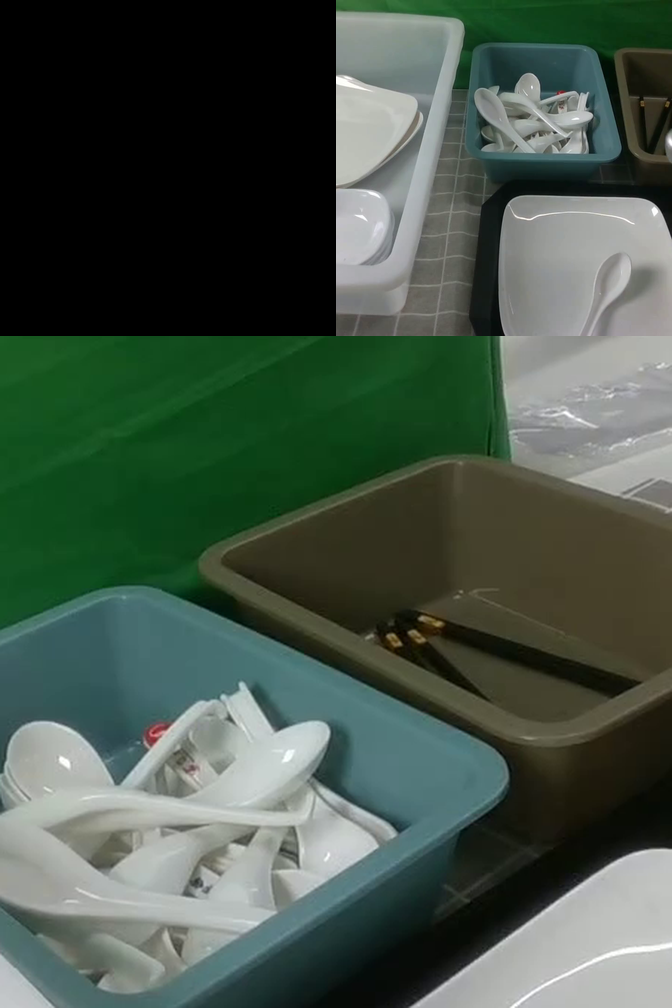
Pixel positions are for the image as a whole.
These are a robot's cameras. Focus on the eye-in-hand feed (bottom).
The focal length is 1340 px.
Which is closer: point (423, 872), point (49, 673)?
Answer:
point (423, 872)
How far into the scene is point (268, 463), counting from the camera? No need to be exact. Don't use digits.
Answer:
eight hundred forty-eight millimetres
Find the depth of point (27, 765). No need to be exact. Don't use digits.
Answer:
six hundred sixty-five millimetres
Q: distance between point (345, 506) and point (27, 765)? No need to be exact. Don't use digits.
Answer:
three hundred two millimetres
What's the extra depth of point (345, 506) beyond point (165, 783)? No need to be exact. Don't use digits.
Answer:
two hundred eight millimetres
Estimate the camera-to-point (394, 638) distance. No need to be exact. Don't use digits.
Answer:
eight hundred ninety-three millimetres
